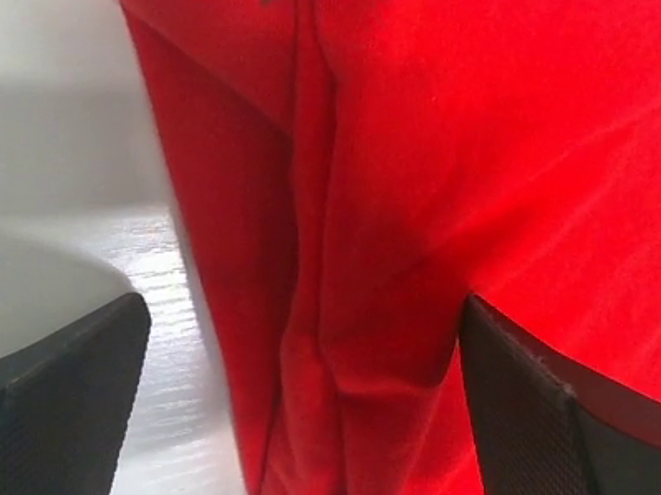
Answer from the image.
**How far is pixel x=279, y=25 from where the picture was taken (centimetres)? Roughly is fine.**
12 cm, roughly.

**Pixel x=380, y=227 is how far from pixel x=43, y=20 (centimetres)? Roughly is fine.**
Close to 8 cm.

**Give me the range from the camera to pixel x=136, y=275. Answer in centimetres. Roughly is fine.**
Roughly 15 cm from the viewpoint.

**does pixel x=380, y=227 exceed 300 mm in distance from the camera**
no

